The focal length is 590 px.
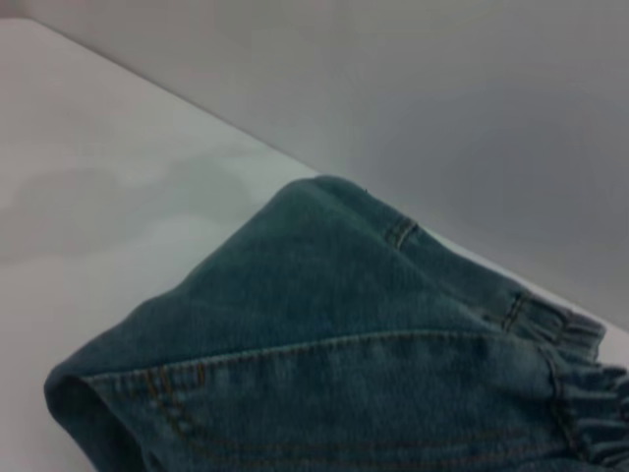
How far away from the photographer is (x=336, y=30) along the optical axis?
387mm

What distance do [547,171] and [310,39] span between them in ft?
0.586

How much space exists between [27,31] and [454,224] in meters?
0.488

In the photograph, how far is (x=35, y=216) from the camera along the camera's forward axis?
1.200ft

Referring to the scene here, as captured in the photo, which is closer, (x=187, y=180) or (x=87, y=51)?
(x=187, y=180)

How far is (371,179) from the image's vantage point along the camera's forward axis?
0.430 meters

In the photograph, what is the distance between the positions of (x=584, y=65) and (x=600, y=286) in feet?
0.424

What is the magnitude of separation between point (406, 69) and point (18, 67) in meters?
0.372

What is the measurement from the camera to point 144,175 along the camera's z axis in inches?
16.51

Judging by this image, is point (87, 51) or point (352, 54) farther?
point (87, 51)

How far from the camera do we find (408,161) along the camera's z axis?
0.397 metres

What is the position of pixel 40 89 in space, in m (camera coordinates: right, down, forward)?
(-0.237, -0.125, 0.508)

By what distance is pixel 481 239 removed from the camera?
39.0cm

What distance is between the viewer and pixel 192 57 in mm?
492

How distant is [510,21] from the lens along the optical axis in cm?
31.3

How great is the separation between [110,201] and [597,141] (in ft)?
0.954

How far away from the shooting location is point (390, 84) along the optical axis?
1.243 feet

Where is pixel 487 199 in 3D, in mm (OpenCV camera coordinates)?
(104, -24, 371)

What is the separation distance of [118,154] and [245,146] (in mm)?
95

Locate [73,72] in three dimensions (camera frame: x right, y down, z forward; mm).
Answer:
(-224, -150, 544)
